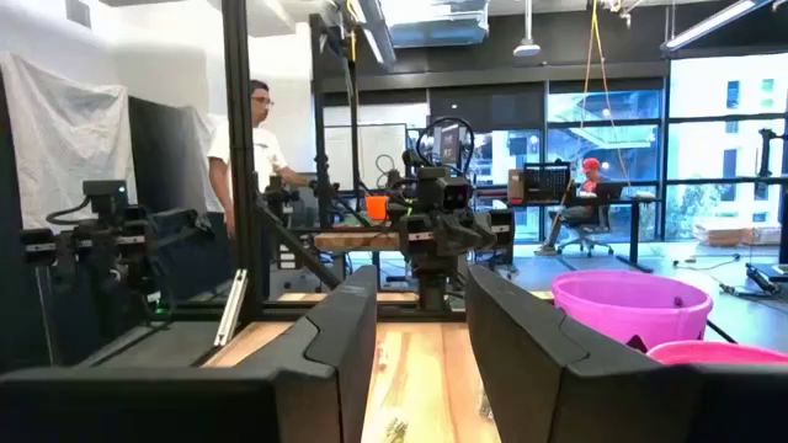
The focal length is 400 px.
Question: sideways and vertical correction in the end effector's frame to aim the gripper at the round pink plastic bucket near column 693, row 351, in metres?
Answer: Right: 0.276 m, down: 0.196 m

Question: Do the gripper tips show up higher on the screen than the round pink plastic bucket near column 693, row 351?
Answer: Yes

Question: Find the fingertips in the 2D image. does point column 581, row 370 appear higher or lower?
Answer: Lower

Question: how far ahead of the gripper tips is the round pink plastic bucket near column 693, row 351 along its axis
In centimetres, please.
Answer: 21.7 cm

